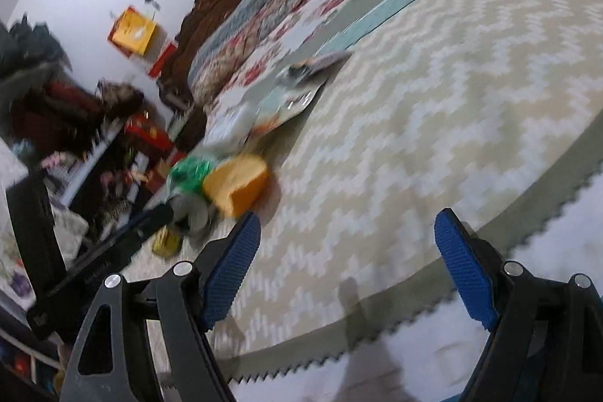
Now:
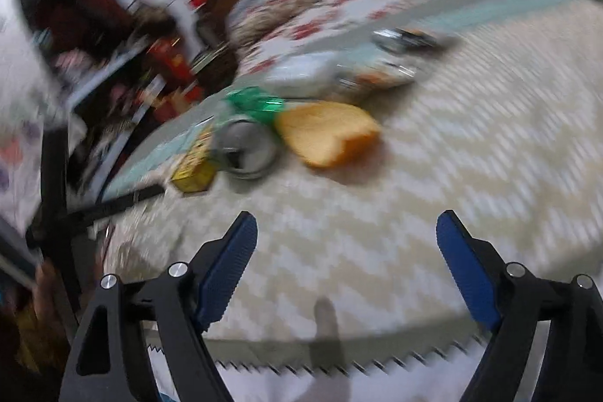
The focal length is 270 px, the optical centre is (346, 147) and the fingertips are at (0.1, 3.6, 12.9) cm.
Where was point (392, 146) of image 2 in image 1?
[285, 184]
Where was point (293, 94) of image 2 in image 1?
[223, 153]
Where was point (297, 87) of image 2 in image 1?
[224, 146]
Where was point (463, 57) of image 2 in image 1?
[348, 72]
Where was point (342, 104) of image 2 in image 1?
[249, 156]
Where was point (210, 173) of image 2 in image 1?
[177, 238]
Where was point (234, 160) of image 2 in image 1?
[185, 226]
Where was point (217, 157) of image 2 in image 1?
[172, 227]
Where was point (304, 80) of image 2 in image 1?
[227, 139]
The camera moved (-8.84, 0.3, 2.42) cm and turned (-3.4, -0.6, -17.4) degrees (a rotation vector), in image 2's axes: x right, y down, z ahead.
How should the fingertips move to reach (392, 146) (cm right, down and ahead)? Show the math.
Same point in image 1: (285, 184)
Lens distortion: small
With the camera's turn undone = (285, 184) rotated by (3.4, 0.6, 17.4) degrees = (282, 149)
Parallax in x = 282 − 392 = -110 px
Pixels from centre = 282 − 346 = -64 px
Depth = (focal length × move right − pixels from centre × move ahead) / parallax = (270 × (-8.84) − (-64) × 2.42) / (-110) = (-2386.8 − (-154.88)) / (-110) = -2231.92 / (-110) = 20.3 cm
Right of the camera = (x − centre x) × depth / focal length = (392 − 346) × 20.3 / 270 = 3.5 cm
Down from the camera = (y − centre y) × depth / focal length = (146 − 147) × 20.3 / 270 = -0.1 cm
From the fingertips = (right, down, depth) − fingertips = (3.5, -0.1, 20.3) − (0.1, 3.6, 12.9) = (3.4, -3.7, 7.4) cm
Between the fingers? no
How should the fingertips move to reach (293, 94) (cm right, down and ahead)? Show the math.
Same point in image 1: (223, 153)
Lens distortion: too large to triangulate
Depth ≈ 31.3 cm
Right of the camera ≈ -6.2 cm
Down from the camera ≈ -6.3 cm
From the fingertips = (right, down, depth) − fingertips = (-6.2, -6.3, 31.3) − (0.1, 3.6, 12.9) = (-6.3, -9.9, 18.4) cm
Between the fingers? no
